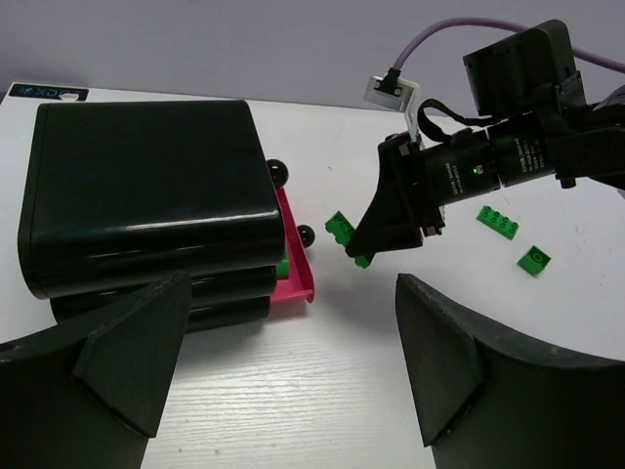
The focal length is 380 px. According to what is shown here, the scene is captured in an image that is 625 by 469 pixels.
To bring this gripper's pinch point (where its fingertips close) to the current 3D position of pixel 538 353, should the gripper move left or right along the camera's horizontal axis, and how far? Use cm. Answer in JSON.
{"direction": "right", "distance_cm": 4.9}

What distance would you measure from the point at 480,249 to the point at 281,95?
434mm

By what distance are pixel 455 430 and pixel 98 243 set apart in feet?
0.885

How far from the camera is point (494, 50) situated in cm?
29.0

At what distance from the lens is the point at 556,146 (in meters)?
0.286

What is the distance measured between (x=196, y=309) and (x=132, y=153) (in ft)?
0.510

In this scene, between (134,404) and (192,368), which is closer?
(134,404)

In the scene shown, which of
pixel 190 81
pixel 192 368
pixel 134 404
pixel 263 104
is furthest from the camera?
pixel 263 104

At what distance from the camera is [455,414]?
0.088m

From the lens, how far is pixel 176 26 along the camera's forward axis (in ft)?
1.901

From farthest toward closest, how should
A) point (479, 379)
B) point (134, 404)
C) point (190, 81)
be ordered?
1. point (190, 81)
2. point (134, 404)
3. point (479, 379)

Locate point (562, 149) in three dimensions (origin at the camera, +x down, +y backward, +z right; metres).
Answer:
(-0.066, -0.283, 0.192)

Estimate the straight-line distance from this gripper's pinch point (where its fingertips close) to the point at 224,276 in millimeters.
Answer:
204

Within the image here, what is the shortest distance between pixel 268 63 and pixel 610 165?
53.1 centimetres

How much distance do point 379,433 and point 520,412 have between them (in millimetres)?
386

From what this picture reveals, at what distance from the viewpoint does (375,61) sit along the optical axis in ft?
2.188

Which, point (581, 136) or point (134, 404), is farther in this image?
point (581, 136)

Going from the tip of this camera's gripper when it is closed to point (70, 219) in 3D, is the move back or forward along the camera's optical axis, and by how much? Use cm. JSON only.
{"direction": "forward", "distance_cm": 13.0}

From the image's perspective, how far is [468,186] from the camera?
0.332 m

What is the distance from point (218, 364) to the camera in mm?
414

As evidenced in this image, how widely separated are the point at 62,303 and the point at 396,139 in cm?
31.1

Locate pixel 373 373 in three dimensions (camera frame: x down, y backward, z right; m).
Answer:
(0.156, -0.440, 0.079)

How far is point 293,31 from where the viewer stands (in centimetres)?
60.7

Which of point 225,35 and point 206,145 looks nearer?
point 206,145

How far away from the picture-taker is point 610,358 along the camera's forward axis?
20.13 inches

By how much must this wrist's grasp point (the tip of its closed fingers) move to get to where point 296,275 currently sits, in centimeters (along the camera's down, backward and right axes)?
(2.9, -33.1, -0.6)

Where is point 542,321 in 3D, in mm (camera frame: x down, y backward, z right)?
(116, -526, 329)
